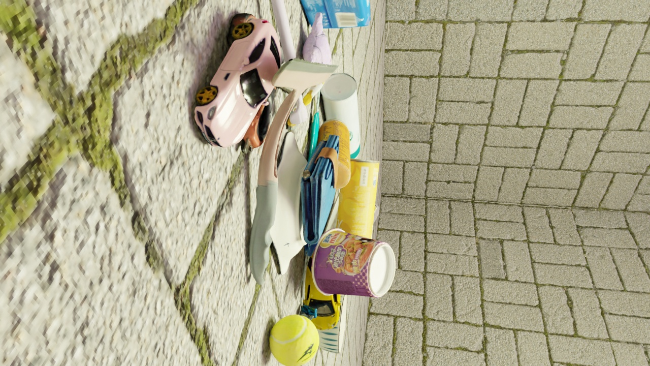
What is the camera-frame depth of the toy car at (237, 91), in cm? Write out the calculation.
Edge pixels: (271, 23), (208, 142)
Physical size across the view ≈ 11.2 cm
Apparent size = sqrt((271 - 208)^2 + (142 - 23)^2) = 135 px
Focal length ≈ 470 px
Distance = focal length * physical size / apparent size = 470 * 11.2 / 135 = 39.0 cm
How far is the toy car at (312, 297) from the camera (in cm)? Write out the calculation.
Edge pixels: (309, 257), (330, 329)
Physical size across the view ≈ 13.0 cm
Apparent size = sqrt((330 - 309)^2 + (329 - 257)^2) = 75 px
Distance = focal length * physical size / apparent size = 470 * 13.0 / 75 = 81.5 cm
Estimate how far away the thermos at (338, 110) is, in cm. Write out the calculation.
Edge pixels: (346, 73), (351, 158)
Physical size across the view ≈ 17.0 cm
Apparent size = sqrt((351 - 346)^2 + (158 - 73)^2) = 85 px
Distance = focal length * physical size / apparent size = 470 * 17.0 / 85 = 94.0 cm
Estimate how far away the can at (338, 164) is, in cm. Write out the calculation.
Edge pixels: (333, 119), (336, 189)
Physical size across the view ≈ 12.0 cm
Apparent size = sqrt((336 - 333)^2 + (189 - 119)^2) = 70 px
Distance = focal length * physical size / apparent size = 470 * 12.0 / 70 = 80.6 cm
